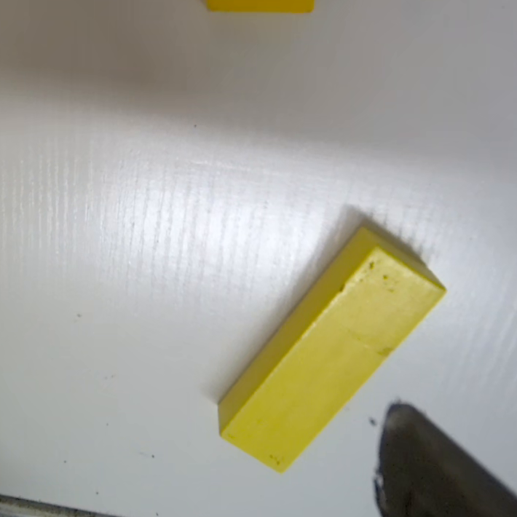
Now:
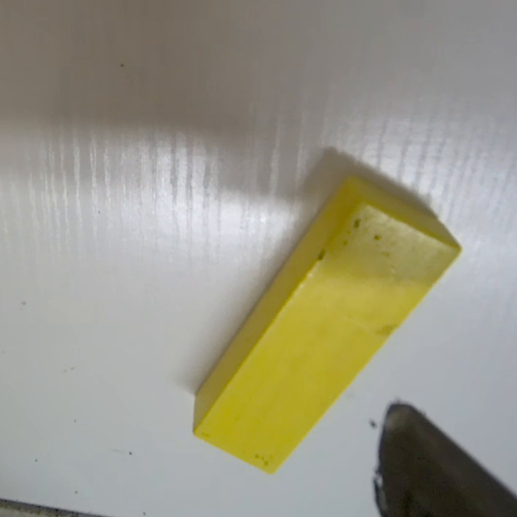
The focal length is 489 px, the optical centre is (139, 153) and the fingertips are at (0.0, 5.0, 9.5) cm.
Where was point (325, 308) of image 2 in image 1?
[340, 331]
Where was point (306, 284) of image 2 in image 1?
[328, 311]
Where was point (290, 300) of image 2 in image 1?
[314, 323]
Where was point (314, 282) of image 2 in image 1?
[334, 310]
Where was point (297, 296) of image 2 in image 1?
[319, 320]
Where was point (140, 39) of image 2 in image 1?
[212, 107]
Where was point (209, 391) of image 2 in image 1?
[232, 400]
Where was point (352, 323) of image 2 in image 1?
[359, 345]
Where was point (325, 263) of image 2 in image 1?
[344, 295]
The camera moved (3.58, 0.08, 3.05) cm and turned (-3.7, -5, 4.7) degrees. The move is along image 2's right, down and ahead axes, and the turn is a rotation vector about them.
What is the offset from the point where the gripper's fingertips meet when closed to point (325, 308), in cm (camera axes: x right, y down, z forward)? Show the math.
Same point in image 1: (340, 331)
Lens distortion: small
Without the rotation = (340, 331) rotated by (3.7, 5, -4.7) degrees = (400, 284)
Disparity in x = 400 - 325 = 75 px
Pixels from centre = 400 - 139 = 261 px
Depth = (focal length * move right - pixels from centre * move ahead) / disparity = (489 * 3.58 - 261 * 3.05) / 75 = (1750.62 - 796.05) / 75 = 954.57 / 75 = 12.7 cm
Right of the camera ≈ 4.8 cm
Down from the camera ≈ 3.8 cm
Offset = (right, down, depth) - fingertips = (4.8, 3.8, 12.7) - (0.0, 5.0, 9.5) = (4.8, -1.2, 3.2) cm
Would the fingertips close on that exact spot? no
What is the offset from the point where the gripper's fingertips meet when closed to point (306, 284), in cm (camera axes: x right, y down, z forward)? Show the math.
Same point in image 1: (328, 311)
Lens distortion: small
Without the rotation = (328, 311) rotated by (3.7, 5, -4.7) degrees = (386, 264)
Disparity in x = 386 - 306 = 80 px
Pixels from centre = 386 - 139 = 247 px
Depth = (focal length * move right - pixels from centre * move ahead) / disparity = (489 * 3.58 - 247 * 3.05) / 80 = (1750.62 - 753.35) / 80 = 997.27 / 80 = 12.5 cm
Right of the camera ≈ 4.3 cm
Down from the camera ≈ 3.1 cm
Offset = (right, down, depth) - fingertips = (4.3, 3.1, 12.5) - (0.0, 5.0, 9.5) = (4.3, -1.9, 3.0) cm
Would the fingertips close on that exact spot? no
